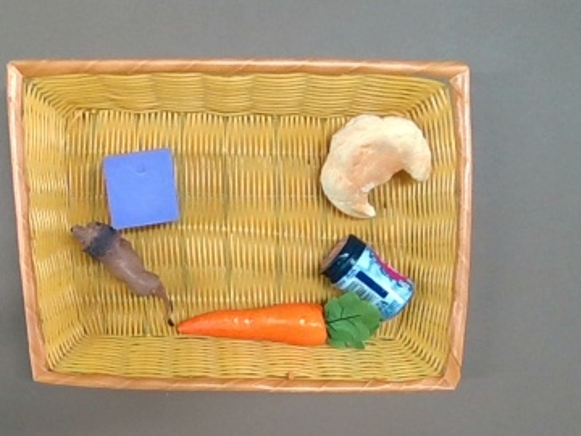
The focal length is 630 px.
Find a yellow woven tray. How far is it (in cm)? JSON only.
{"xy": [246, 125], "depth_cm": 58.8}
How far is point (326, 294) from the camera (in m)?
0.612
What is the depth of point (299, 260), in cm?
60.8
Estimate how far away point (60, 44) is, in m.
0.584
